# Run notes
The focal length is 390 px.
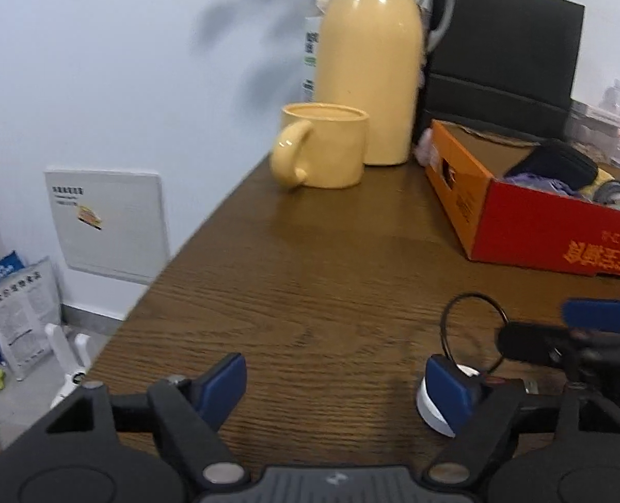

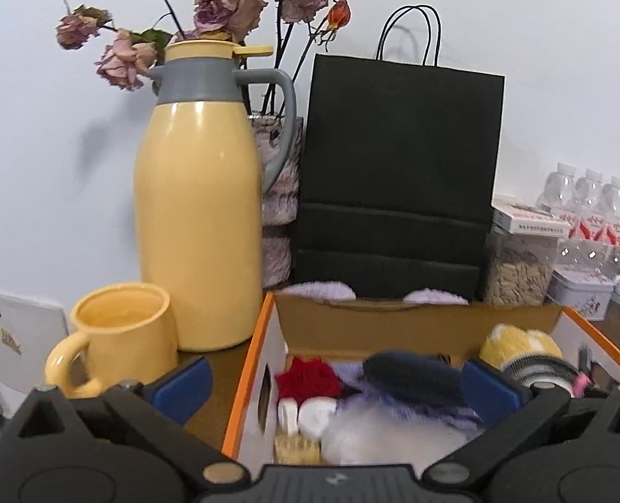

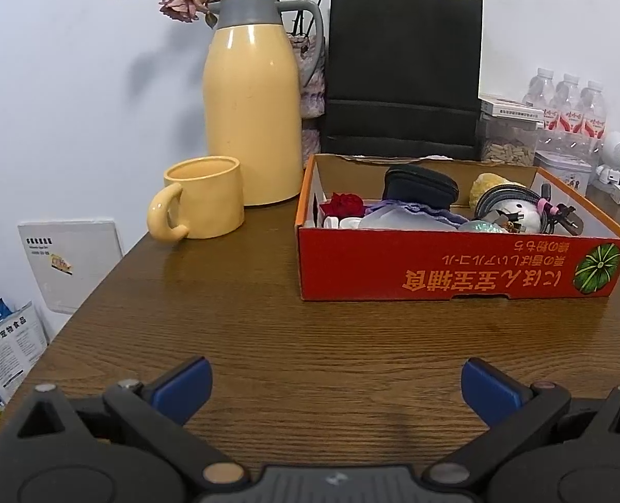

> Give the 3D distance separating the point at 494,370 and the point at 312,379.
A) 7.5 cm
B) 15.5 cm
B
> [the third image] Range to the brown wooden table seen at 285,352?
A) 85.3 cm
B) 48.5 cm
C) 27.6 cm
C
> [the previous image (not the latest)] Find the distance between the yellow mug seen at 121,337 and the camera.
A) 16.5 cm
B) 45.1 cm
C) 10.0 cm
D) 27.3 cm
D
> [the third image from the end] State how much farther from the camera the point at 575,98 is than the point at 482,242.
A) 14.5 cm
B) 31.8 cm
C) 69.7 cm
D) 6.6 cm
B
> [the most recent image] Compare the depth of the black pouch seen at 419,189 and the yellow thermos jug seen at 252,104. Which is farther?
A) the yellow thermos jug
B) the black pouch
A
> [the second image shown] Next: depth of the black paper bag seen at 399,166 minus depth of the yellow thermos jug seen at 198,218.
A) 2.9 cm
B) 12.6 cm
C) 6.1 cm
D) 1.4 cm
B
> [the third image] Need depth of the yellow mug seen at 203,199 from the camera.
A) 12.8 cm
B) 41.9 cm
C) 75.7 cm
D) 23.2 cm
B
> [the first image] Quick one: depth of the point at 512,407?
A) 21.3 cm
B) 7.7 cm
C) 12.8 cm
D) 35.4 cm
B
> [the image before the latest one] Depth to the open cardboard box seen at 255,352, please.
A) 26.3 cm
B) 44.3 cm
A
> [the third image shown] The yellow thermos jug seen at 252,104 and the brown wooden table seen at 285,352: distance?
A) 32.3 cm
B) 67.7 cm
A
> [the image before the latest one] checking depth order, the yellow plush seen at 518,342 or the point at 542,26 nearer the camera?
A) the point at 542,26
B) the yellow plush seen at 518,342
B
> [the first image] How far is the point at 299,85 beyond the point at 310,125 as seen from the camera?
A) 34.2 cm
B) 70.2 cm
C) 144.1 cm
A
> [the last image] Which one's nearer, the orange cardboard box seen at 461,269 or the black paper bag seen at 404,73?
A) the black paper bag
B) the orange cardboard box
B
